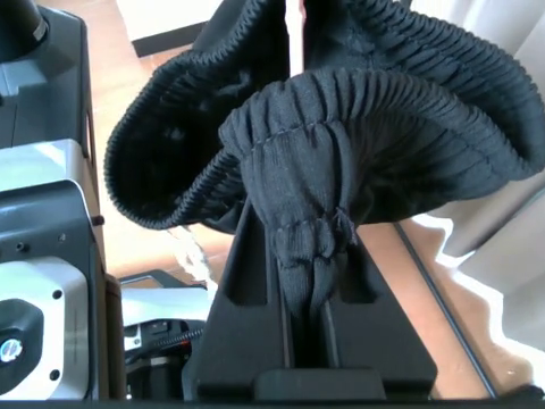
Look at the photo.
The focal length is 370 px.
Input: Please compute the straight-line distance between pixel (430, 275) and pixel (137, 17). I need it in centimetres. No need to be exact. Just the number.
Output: 154
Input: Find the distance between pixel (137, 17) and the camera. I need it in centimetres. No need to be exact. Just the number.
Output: 154
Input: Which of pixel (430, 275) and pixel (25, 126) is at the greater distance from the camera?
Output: pixel (430, 275)
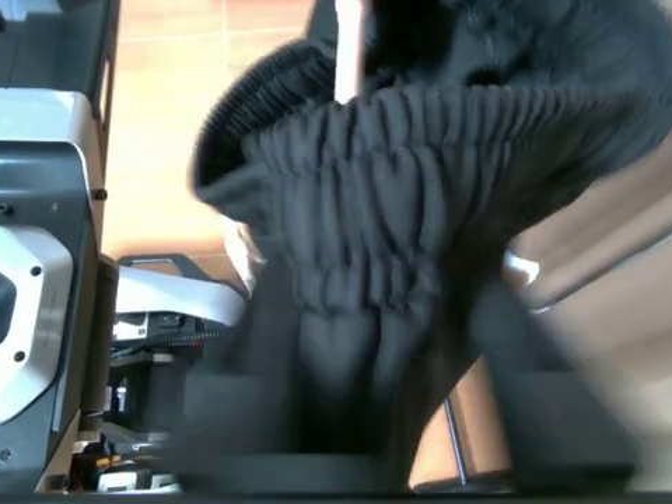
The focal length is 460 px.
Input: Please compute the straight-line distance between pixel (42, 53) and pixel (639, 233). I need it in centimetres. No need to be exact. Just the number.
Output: 88
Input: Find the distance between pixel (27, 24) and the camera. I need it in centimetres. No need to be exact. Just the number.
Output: 39
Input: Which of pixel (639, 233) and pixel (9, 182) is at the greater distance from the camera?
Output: pixel (639, 233)
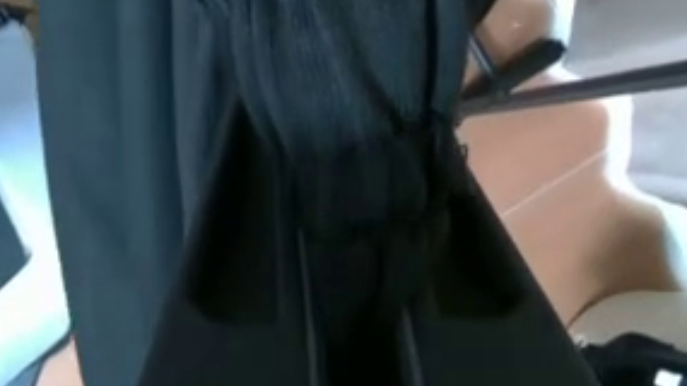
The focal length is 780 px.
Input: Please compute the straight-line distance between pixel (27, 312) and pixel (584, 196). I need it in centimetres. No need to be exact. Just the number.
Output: 84
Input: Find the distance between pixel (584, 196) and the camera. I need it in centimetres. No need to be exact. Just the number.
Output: 125
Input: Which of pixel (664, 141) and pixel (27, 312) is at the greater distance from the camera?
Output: pixel (664, 141)
